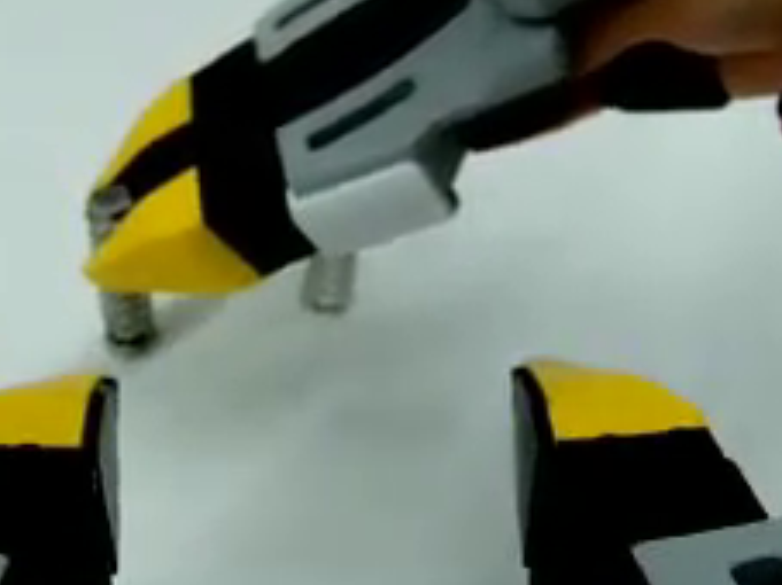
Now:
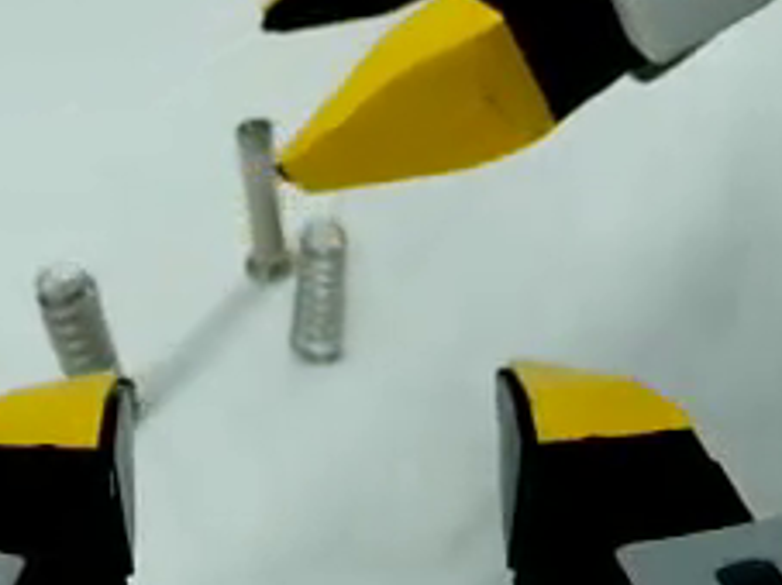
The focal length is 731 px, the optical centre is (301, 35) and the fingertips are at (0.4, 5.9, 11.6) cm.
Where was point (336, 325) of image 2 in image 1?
[348, 281]
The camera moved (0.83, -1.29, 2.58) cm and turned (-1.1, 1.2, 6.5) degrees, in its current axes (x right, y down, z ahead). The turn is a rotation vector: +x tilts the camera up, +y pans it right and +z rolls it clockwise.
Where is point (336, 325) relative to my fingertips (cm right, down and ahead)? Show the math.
Same point in image 1: (348, 281)
Lens distortion: too large to triangulate
Estimated depth ≈ 20.8 cm
Right of the camera ≈ 1.1 cm
Down from the camera ≈ 8.8 cm
Offset = (right, down, depth) - fingertips = (1.1, 8.8, 20.8) - (0.4, 5.9, 11.6) = (0.7, 2.9, 9.2) cm
Would the fingertips close on that exact spot? no
